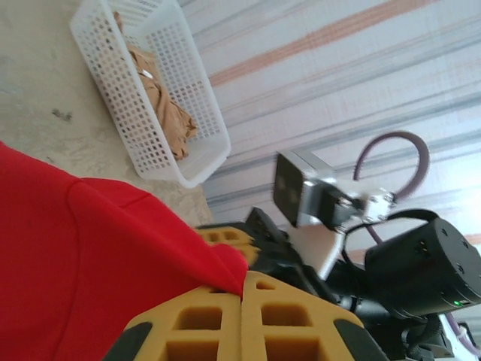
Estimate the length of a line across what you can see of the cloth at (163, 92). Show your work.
True size ≈ 22.3 cm
Opposite edges: (146, 52), (187, 147)
Size in pixels = √((187 − 146)² + (147 − 52)²) = 103 px
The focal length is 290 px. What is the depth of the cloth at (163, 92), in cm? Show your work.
Distance = focal length × true size ÷ size in pixels = 290 × 22.3 ÷ 103 = 62.8 cm
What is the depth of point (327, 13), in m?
0.625
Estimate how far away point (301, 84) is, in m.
0.676
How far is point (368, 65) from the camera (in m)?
0.624
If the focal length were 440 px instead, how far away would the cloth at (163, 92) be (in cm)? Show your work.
Distance = focal length × true size ÷ size in pixels = 440 × 22.3 ÷ 103 = 95.3 cm
